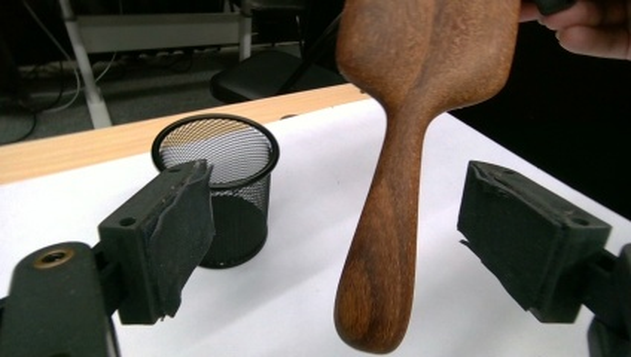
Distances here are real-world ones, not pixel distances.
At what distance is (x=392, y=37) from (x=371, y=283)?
0.109m

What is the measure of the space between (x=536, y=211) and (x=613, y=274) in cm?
1.7

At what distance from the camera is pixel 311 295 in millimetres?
266

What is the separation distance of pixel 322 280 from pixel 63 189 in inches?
10.33

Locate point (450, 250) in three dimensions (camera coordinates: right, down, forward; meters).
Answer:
(0.137, 0.073, 0.328)

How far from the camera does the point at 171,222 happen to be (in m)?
0.075

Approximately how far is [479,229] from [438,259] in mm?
243

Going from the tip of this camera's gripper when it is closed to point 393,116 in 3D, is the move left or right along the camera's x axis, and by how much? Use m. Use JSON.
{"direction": "right", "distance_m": 0.025}

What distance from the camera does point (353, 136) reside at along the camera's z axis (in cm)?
45.7

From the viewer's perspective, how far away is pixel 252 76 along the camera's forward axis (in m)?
1.053

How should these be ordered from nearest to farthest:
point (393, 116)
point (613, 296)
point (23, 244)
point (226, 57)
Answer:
point (613, 296) → point (393, 116) → point (23, 244) → point (226, 57)

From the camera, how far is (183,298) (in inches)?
9.75

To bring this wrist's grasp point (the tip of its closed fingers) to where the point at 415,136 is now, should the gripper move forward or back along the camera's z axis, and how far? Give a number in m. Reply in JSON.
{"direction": "forward", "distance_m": 0.029}

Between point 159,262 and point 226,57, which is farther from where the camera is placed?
point 226,57

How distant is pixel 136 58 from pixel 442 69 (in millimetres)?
2182

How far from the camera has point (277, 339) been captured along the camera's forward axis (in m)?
0.236

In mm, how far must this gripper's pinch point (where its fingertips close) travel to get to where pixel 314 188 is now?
253

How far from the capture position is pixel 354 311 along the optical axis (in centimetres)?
12.6

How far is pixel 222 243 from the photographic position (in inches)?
9.97

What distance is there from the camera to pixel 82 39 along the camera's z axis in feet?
4.330

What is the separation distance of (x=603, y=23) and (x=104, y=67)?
2.105 metres

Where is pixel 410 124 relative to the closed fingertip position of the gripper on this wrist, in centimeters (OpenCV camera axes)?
(3.1, -2.6, 2.9)

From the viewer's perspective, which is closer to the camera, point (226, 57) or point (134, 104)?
point (134, 104)

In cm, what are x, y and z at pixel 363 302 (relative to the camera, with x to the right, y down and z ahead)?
(1.9, 4.8, 12.5)

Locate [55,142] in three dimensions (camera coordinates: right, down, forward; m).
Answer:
(-0.311, -0.044, 0.384)

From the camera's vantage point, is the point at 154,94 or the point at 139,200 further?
the point at 154,94

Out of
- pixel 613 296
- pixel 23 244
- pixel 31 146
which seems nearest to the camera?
pixel 613 296
